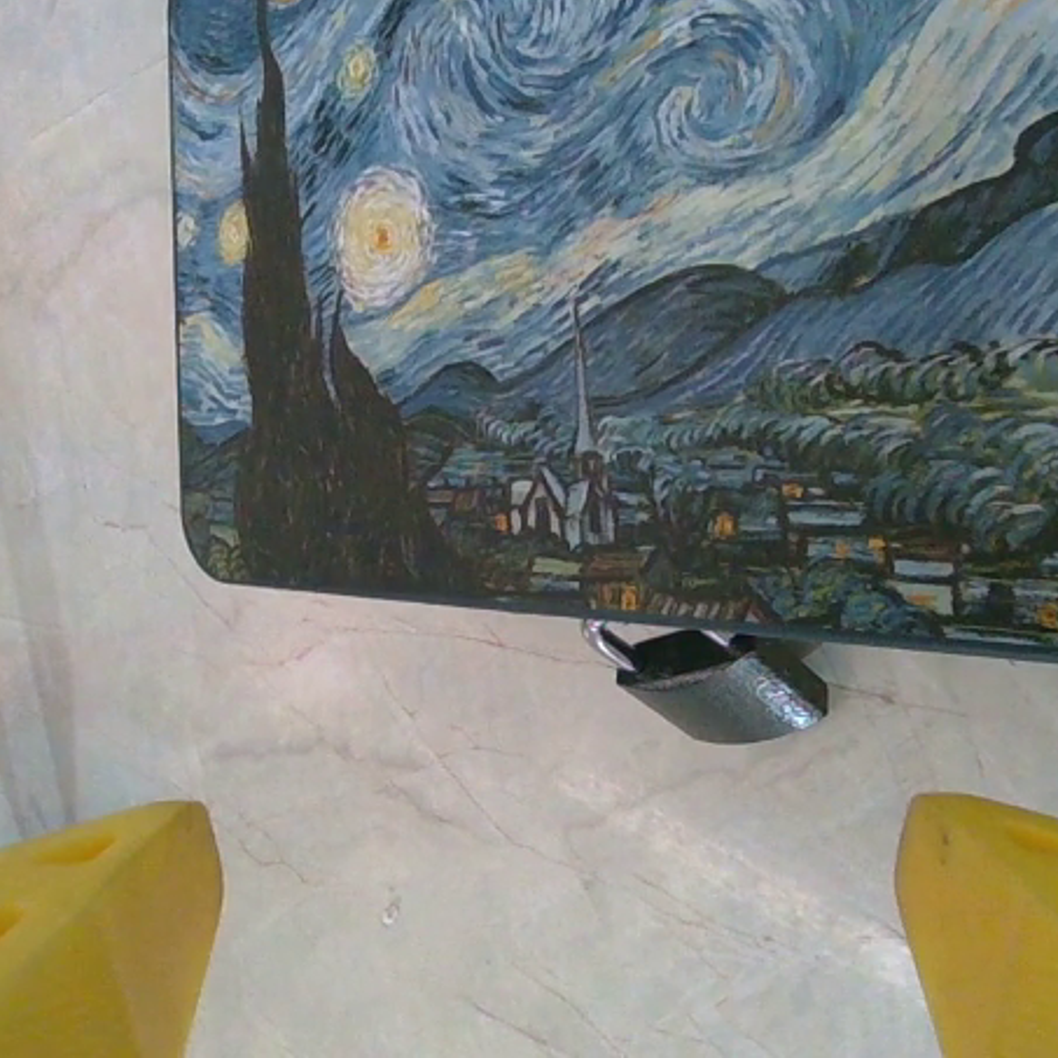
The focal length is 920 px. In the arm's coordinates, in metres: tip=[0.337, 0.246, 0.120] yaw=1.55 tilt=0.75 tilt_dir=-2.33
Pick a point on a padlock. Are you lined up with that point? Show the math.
Padlock: pixel (736, 690)
Going straight down, the gripper lands at: (862, 683)
Offset right in the image ≈ -0.017 m
Offset up in the image ≈ 0.001 m
Image right, in the arm's axes = (cos(yaw), sin(yaw)) = (cos(1.55), sin(1.55)) = (0.021, 1.000)
Image up, in the arm's axes = (-sin(yaw), cos(yaw)) = (-1.000, 0.021)
Move = offset right * image right + offset up * image up = -0.017 * (0.021, 1.000) + 0.001 * (-1.000, 0.021) = (-0.001, -0.017) m
New position = tip + move = (0.337, 0.246) + (-0.001, -0.017) = (0.336, 0.229) m
Length of the move = sqrt((-0.001)^2 + (-0.017)^2) = 0.017 m
Lined up (within 0.02 m)? 0.017 < 0.02, so yes
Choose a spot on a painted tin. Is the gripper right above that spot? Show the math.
Painted tin: pixel (692, 265)
Going straight down, the gripper lands at: (862, 683)
Offset right in the image ≈ 0.002 m
Offset up in the image ≈ 0.065 m
Image right, in the arm's axes = (cos(yaw), sin(yaw)) = (cos(1.55), sin(1.55)) = (0.021, 1.000)
Image up, in the arm's axes = (-sin(yaw), cos(yaw)) = (-1.000, 0.021)
Move = offset right * image right + offset up * image up = 0.002 * (0.021, 1.000) + 0.065 * (-1.000, 0.021) = (-0.065, 0.003) m
New position = tip + move = (0.337, 0.246) + (-0.065, 0.003) = (0.272, 0.249) m
Length of the move = sqrt((-0.065)^2 + 0.003^2) = 0.065 m
Lined up (within 0.02 m)? 0.065 >= 0.02, so no
